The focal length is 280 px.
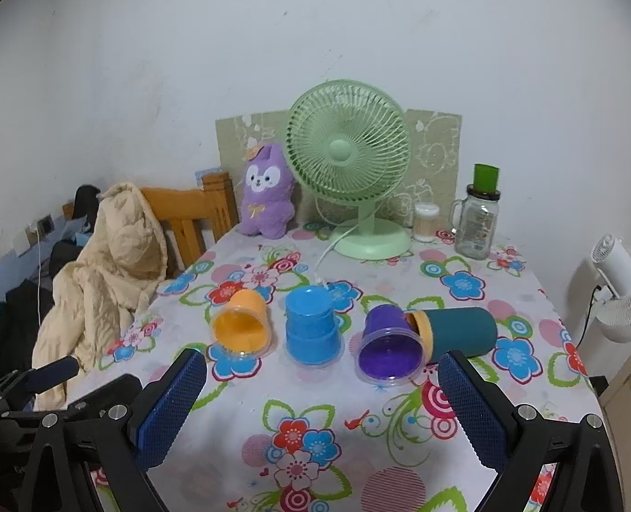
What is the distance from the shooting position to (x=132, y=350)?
340 millimetres

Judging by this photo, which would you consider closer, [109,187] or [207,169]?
[207,169]

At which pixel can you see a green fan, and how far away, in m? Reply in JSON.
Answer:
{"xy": [351, 166], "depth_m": 0.416}

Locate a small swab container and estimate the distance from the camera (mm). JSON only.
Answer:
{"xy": [426, 221], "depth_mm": 556}

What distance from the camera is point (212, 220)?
725 millimetres

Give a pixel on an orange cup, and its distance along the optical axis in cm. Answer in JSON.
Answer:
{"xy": [243, 326], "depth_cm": 35.9}

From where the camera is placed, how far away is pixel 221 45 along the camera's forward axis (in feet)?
1.747

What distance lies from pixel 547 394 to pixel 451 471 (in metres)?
0.164

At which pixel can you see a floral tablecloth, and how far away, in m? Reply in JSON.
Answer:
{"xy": [324, 443], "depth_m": 0.226}

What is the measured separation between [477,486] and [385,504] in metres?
0.088

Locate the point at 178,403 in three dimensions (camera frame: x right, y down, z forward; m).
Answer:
(-0.049, 0.051, 0.080)

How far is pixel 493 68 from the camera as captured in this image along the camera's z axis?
421mm

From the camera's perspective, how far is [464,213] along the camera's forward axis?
0.493 meters

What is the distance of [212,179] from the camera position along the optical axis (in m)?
0.666

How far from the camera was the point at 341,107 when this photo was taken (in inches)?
15.20

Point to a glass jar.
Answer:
[476,220]

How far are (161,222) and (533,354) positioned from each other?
986mm

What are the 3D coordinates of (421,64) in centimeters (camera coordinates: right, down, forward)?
(22.3, -41.9, 46.9)

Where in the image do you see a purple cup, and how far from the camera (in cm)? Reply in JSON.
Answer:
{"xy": [390, 343], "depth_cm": 32.4}

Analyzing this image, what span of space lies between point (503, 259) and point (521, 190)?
0.200 m

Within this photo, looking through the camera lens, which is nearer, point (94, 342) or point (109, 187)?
point (94, 342)

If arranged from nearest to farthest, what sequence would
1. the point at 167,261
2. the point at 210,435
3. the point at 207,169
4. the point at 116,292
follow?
the point at 210,435, the point at 116,292, the point at 207,169, the point at 167,261

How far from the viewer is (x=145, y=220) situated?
75.1cm
